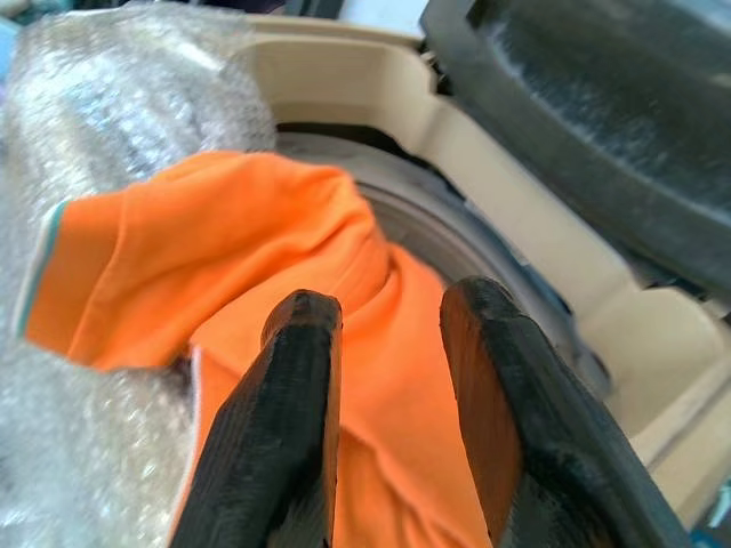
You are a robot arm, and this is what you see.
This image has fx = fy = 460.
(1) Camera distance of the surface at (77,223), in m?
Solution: 0.146 metres
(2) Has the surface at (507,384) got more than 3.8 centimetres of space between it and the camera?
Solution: yes
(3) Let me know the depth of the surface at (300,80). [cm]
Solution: 43.8 centimetres
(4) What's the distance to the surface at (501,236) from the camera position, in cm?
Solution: 49.4 centimetres
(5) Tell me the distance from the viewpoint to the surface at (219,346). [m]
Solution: 0.164 metres
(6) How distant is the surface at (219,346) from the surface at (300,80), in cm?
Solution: 34.2 centimetres
